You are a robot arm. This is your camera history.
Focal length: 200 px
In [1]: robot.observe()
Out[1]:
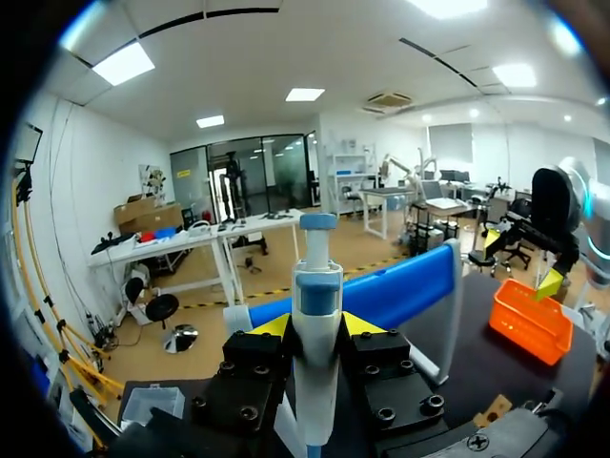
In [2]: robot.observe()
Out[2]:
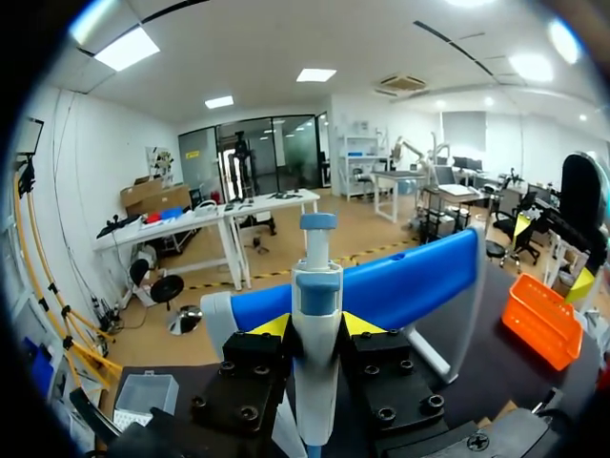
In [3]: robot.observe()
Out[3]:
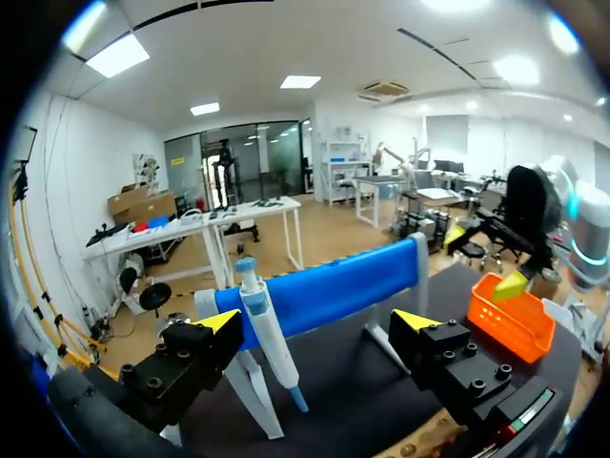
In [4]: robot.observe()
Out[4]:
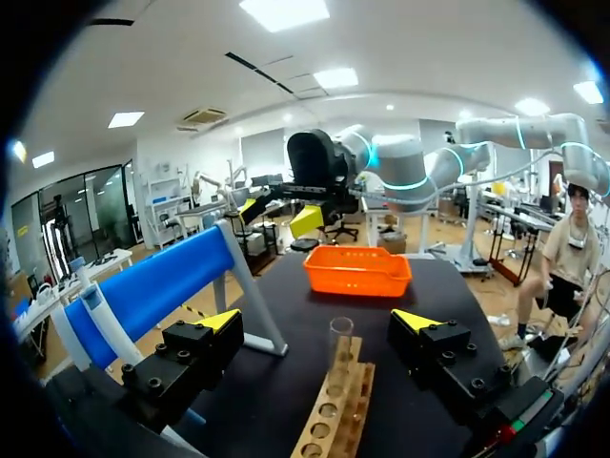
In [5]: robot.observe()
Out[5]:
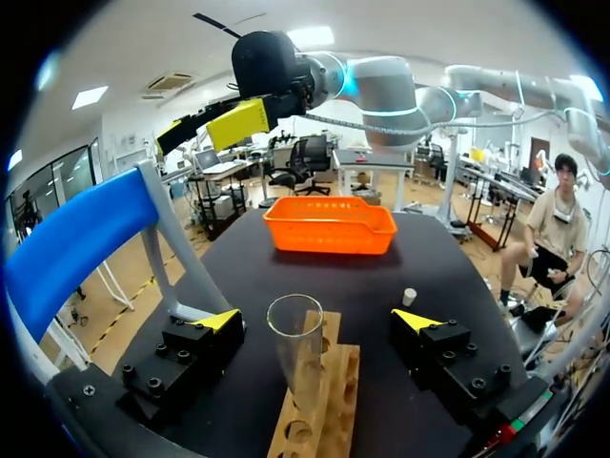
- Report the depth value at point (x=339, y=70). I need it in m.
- Point (x=339, y=70) sits about 0.23 meters away.
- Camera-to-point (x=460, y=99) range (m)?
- I'd say 0.30 meters.
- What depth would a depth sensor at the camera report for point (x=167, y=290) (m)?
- 0.27 meters or so.
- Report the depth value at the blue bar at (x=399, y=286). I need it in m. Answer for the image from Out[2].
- 0.15 meters.
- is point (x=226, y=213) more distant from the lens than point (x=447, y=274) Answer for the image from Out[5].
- Yes
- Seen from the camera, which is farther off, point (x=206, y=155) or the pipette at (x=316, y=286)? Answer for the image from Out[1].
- Farther: point (x=206, y=155)
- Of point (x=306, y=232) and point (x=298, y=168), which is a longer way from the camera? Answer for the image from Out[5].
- I'd go with point (x=298, y=168).
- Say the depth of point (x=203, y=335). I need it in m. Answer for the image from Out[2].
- Close to 1.27 meters.
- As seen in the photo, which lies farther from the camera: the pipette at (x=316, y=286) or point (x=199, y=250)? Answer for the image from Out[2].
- Looks like point (x=199, y=250).
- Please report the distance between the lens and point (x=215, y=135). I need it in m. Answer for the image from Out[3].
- 4.59 meters or so.
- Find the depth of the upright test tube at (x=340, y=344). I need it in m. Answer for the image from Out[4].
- That's 0.16 meters.
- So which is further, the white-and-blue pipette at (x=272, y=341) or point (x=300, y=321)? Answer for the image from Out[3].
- Point (x=300, y=321) lies farther out.
